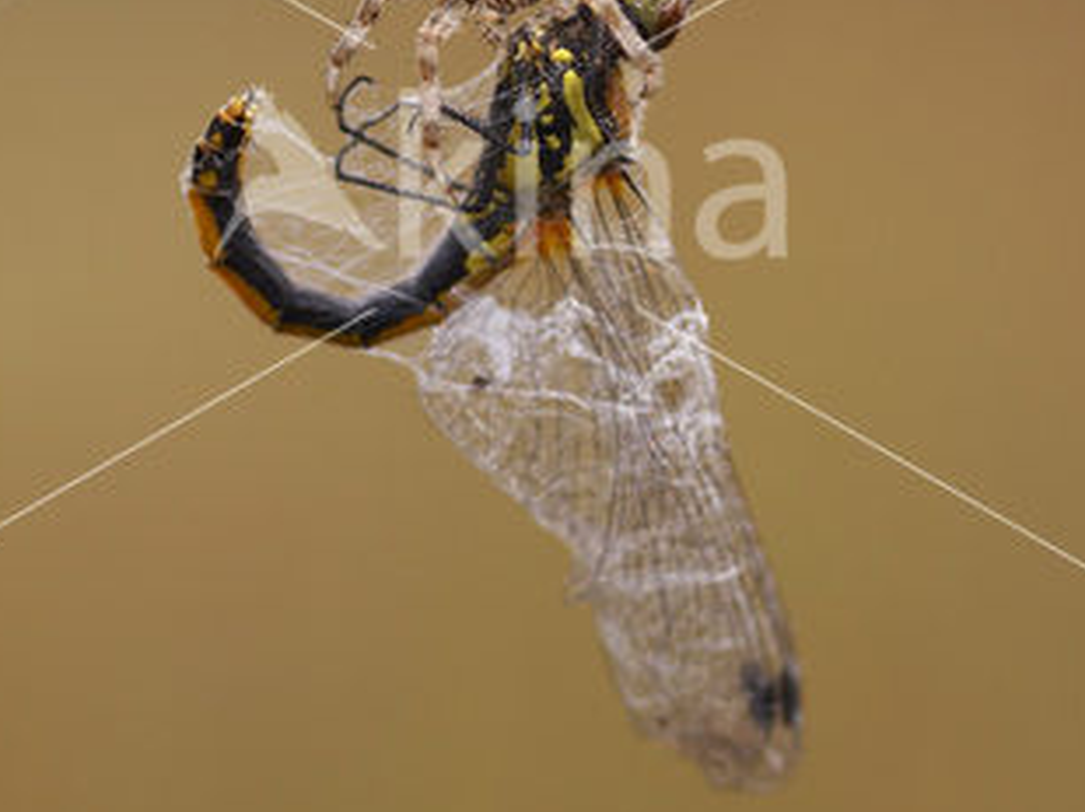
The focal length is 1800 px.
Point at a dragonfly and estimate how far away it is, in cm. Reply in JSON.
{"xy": [565, 369], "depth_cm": 7.1}
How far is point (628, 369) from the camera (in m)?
0.07
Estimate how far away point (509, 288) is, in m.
0.07
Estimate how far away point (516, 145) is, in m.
0.07
